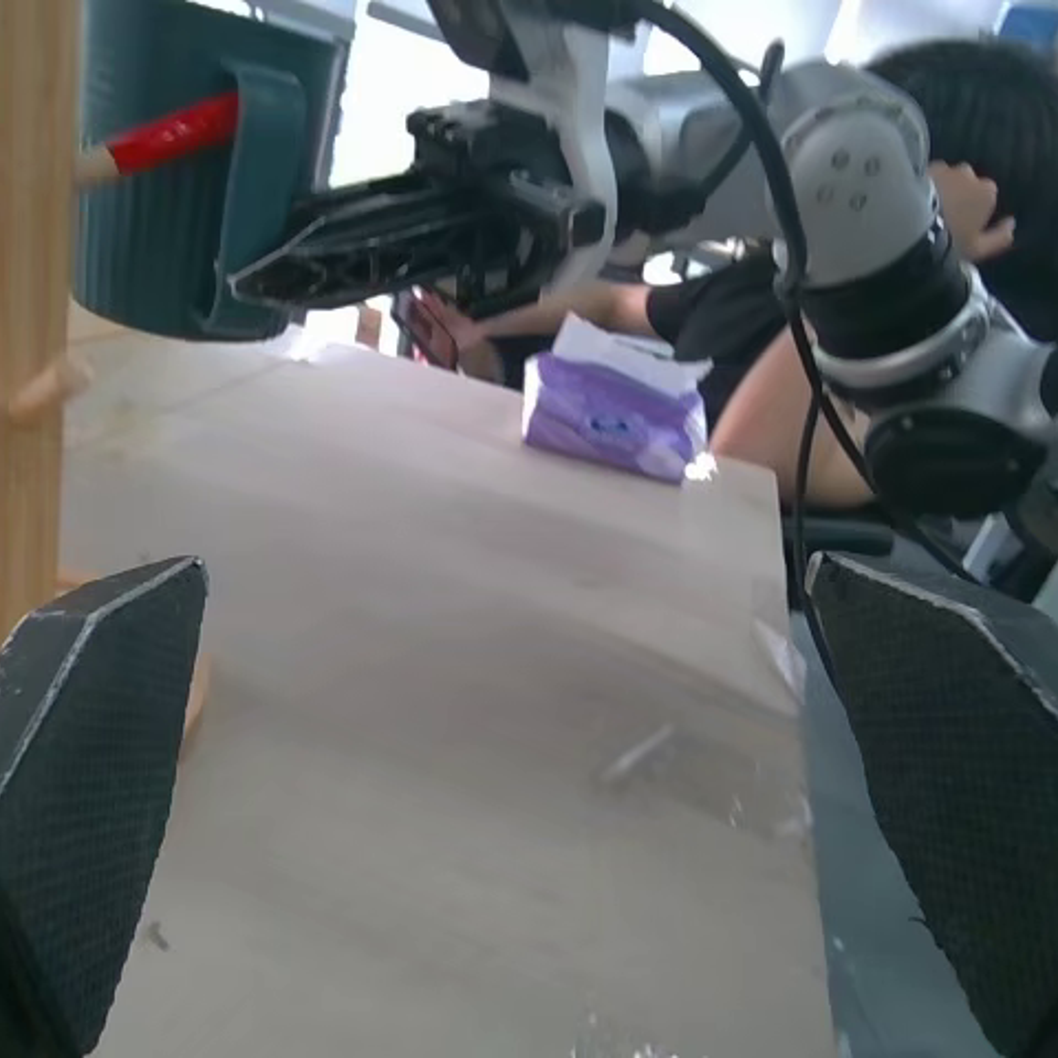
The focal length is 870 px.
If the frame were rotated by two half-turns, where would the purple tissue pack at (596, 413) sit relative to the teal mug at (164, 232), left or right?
right
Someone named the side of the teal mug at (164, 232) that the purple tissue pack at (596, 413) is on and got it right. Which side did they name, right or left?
right
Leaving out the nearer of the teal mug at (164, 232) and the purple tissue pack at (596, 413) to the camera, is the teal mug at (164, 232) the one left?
no
